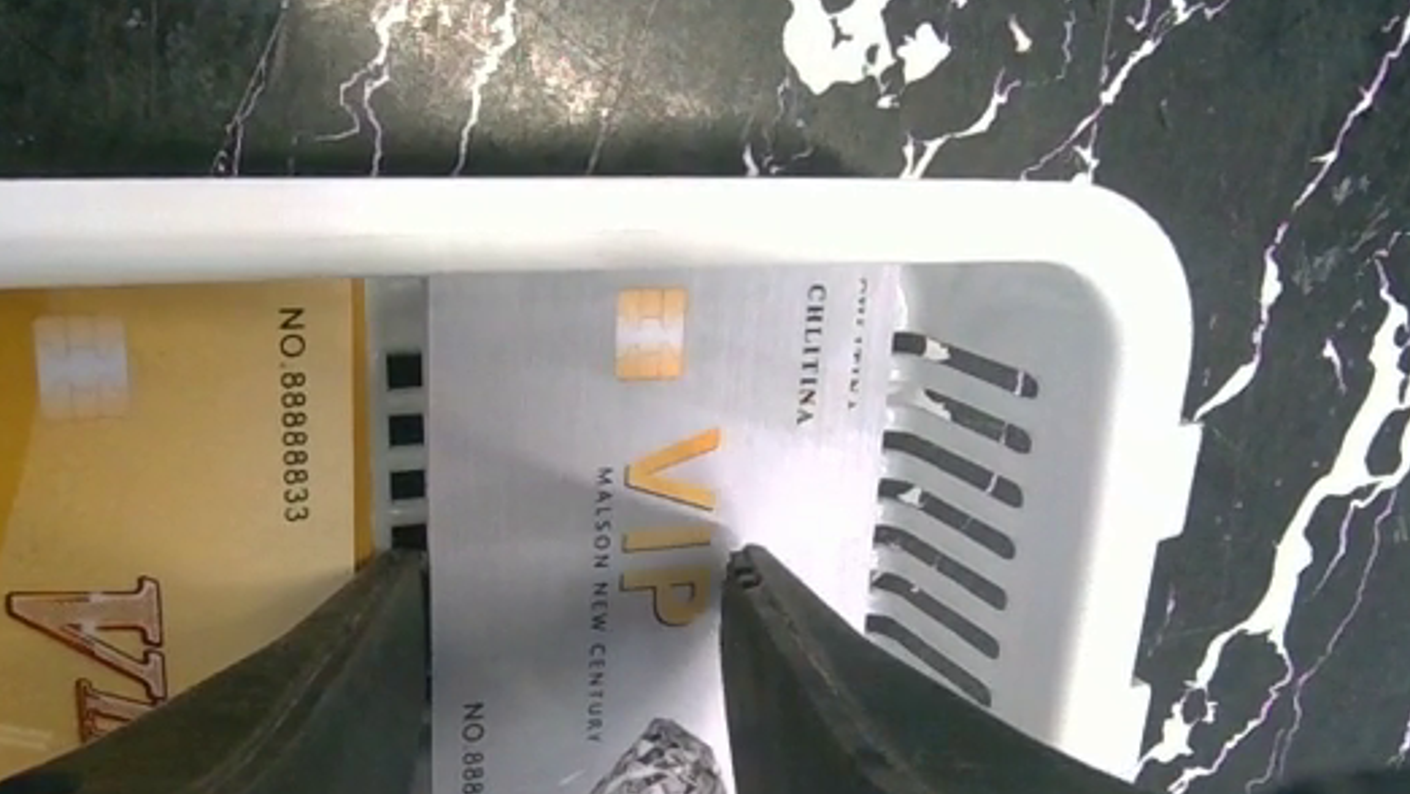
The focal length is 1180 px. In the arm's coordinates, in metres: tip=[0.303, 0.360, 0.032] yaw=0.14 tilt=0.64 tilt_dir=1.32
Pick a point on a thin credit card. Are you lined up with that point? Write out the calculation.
Thin credit card: pixel (655, 401)
Spot straight below the gripper: (568, 569)
Gap right in the picture ≈ 0.010 m
Gap up in the picture ≈ 0.022 m
Picture right, in the arm's axes = (cos(yaw), sin(yaw)) = (cos(0.14), sin(0.14)) = (0.990, 0.140)
Picture up, in the arm's axes = (-sin(yaw), cos(yaw)) = (-0.140, 0.990)
Move = gap right × picture right + gap up × picture up = 0.010 × (0.990, 0.140) + 0.022 × (-0.140, 0.990) = (0.007, 0.023) m
Goal = tip + move = (0.303, 0.360) + (0.007, 0.023) = (0.310, 0.383) m
Length of the move = √(0.007² + 0.023²) = 0.024 m
Lined up (within 0.02 m)? 0.024 ≥ 0.02, so no
